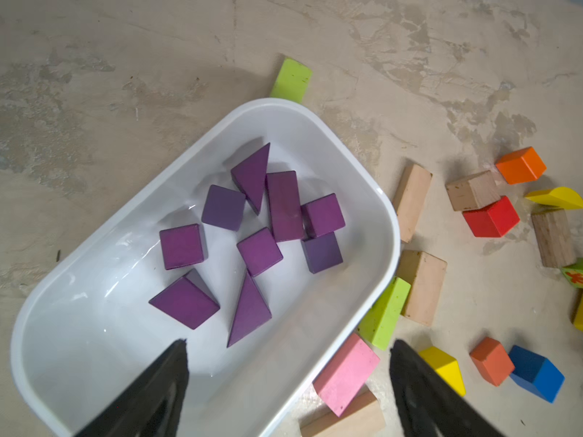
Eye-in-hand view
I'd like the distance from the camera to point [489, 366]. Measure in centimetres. Approximately 25.1 cm
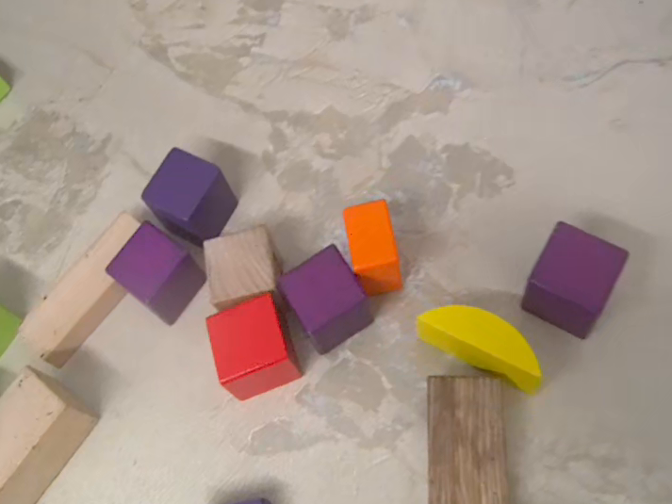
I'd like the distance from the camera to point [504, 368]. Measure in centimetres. Approximately 25.7 cm
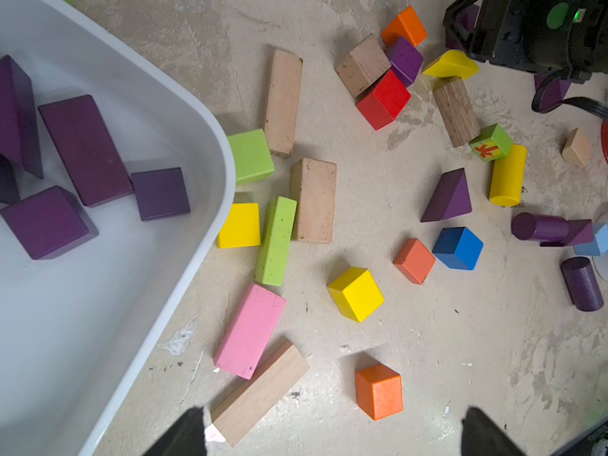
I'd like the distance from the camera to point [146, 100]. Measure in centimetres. Approximately 21.0 cm
